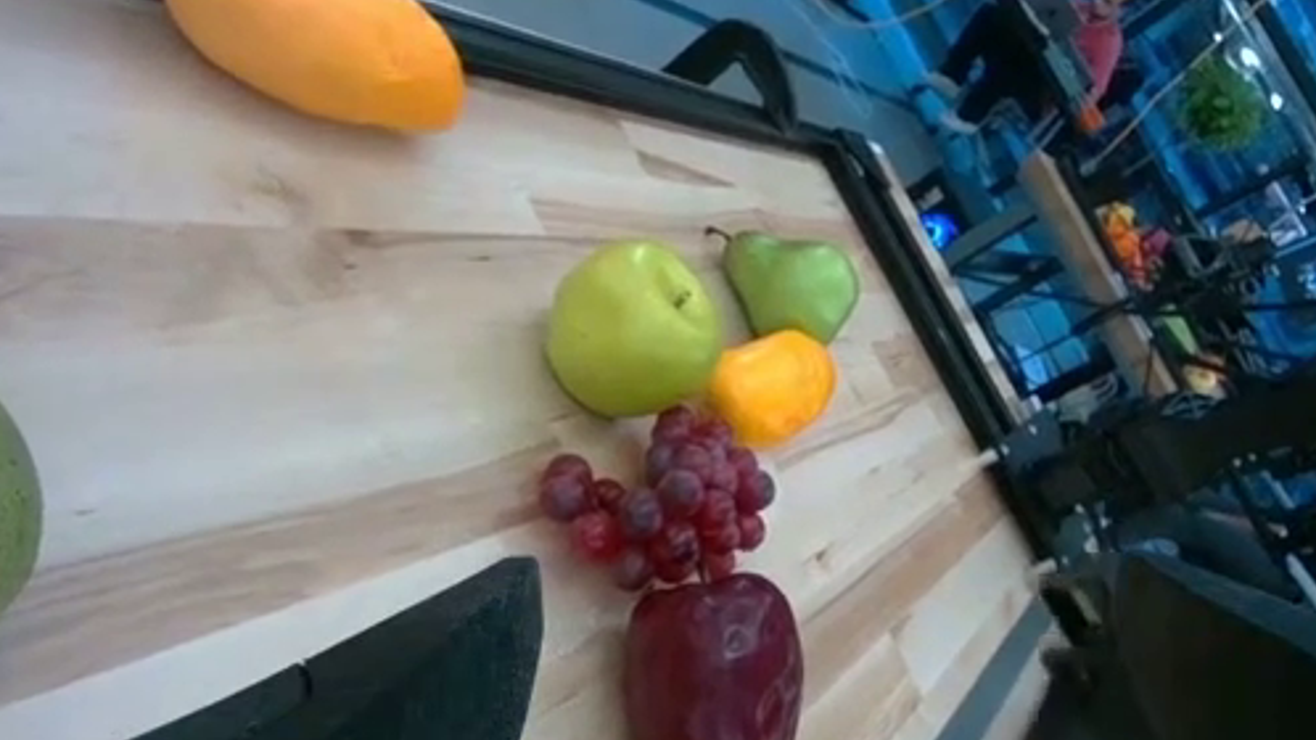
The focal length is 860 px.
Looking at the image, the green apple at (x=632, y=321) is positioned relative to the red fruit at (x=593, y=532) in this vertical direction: up.
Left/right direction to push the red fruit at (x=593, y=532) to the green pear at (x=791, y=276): right.
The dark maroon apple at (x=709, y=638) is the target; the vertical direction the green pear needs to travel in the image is down.
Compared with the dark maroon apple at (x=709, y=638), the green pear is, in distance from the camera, farther.
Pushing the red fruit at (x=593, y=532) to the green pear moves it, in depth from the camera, farther
